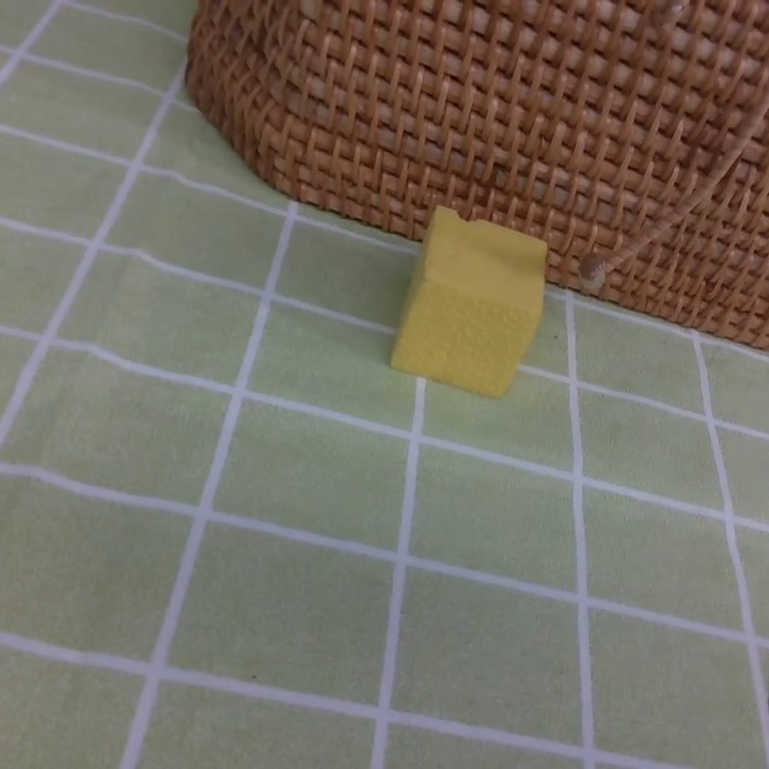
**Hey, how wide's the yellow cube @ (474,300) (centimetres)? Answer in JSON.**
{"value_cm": 3.5}

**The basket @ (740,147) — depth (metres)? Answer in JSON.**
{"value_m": 0.271}

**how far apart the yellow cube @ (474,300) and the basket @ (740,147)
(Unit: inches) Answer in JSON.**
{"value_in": 3.5}

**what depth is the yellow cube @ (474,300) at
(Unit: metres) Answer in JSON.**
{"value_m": 0.252}

